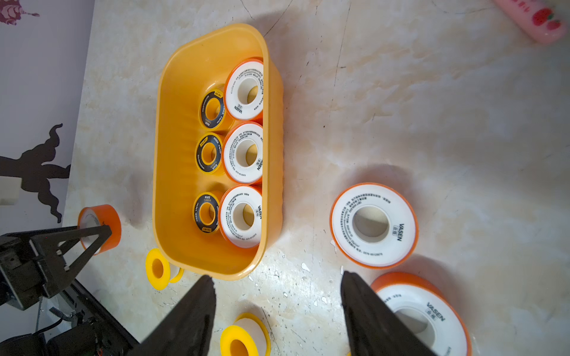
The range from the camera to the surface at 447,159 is 0.18 meters.
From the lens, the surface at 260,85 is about 0.24 meters away.
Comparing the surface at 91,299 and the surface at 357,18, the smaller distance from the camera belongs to the surface at 357,18.
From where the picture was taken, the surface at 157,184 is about 0.25 meters away.
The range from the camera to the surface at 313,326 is 0.22 meters.
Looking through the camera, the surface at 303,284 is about 0.23 meters away.
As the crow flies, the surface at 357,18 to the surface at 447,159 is 0.17 meters.
